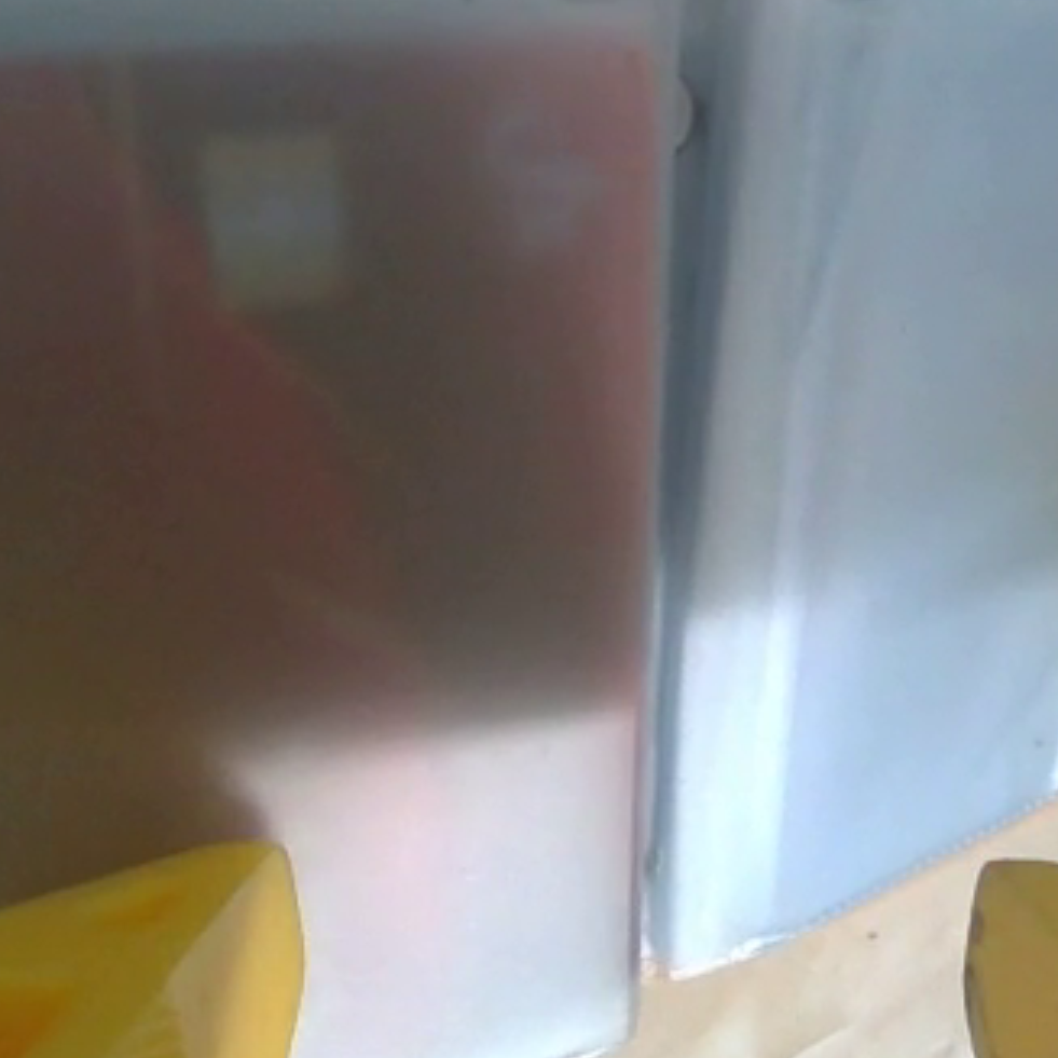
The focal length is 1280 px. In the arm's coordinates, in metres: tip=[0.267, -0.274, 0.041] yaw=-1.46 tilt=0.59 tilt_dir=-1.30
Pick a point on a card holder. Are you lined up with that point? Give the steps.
Card holder: at (907, 409)
Where the gripper would land: (540, 813)
Gap right in the image: about 0.041 m
Gap up in the image: about 0.028 m
Image right, in the arm's axes = (cos(yaw), sin(yaw)) = (cos(-1.46), sin(-1.46)) = (0.111, -0.994)
Image up, in the arm's axes = (-sin(yaw), cos(yaw)) = (0.994, 0.111)
Move = gap right * image right + gap up * image up = 0.041 * (0.111, -0.994) + 0.028 * (0.994, 0.111) = (0.032, -0.038) m
Goal = tip + move = (0.267, -0.274) + (0.032, -0.038) = (0.299, -0.312) m
Distance to move = sqrt(0.032^2 + (-0.038)^2) = 0.050 m
Lined up (within 0.02 m)? 0.050 >= 0.02, so no
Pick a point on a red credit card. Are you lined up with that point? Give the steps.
Red credit card: at (231, 409)
Where the gripper would land: (540, 813)
Gap right in the image: about -0.021 m
Gap up in the image: about 0.040 m
Image right, in the arm's axes = (cos(yaw), sin(yaw)) = (cos(-1.46), sin(-1.46)) = (0.111, -0.994)
Image up, in the arm's axes = (-sin(yaw), cos(yaw)) = (0.994, 0.111)
Move = gap right * image right + gap up * image up = -0.021 * (0.111, -0.994) + 0.040 * (0.994, 0.111) = (0.037, 0.025) m
Goal = tip + move = (0.267, -0.274) + (0.037, 0.025) = (0.304, -0.249) m
Distance to move = sqrt(0.037^2 + 0.025^2) = 0.045 m
Lined up (within 0.02 m)? 0.045 >= 0.02, so no
